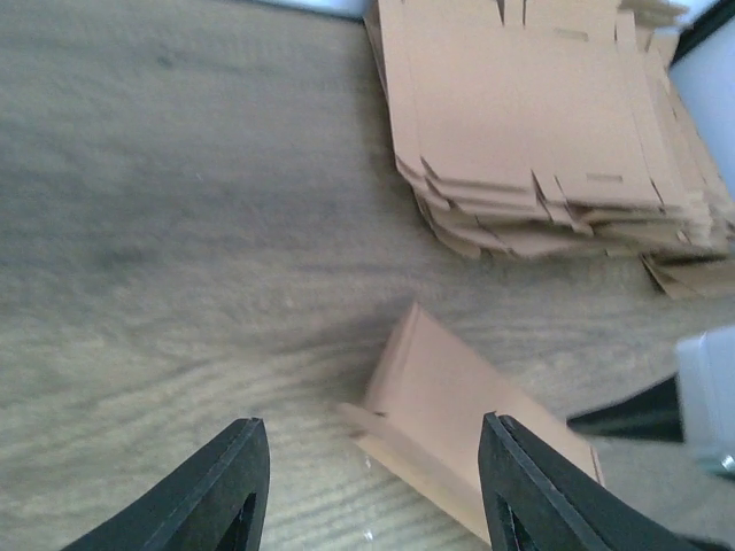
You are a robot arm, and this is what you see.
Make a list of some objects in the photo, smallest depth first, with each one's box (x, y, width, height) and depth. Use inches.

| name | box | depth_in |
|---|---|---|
| flattened cardboard box | [366, 0, 317, 207] | 19.0 |
| brown cardboard box | [365, 0, 370, 258] | 19.3 |
| flattened cardboard box | [642, 256, 93, 44] | 20.5 |

